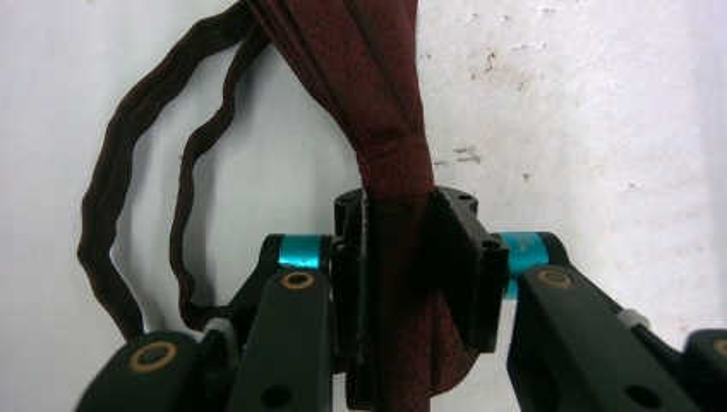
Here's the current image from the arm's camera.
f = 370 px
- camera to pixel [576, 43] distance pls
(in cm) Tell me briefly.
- Maybe 12.9 centimetres.
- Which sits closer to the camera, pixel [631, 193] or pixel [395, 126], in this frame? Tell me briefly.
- Pixel [395, 126].
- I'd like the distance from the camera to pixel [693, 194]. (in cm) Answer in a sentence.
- Pixel [693, 194] sits about 12.9 centimetres away.
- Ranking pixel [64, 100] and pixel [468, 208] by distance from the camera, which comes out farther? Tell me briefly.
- Pixel [64, 100].
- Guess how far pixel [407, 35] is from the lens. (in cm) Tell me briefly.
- Estimated at 9.3 centimetres.
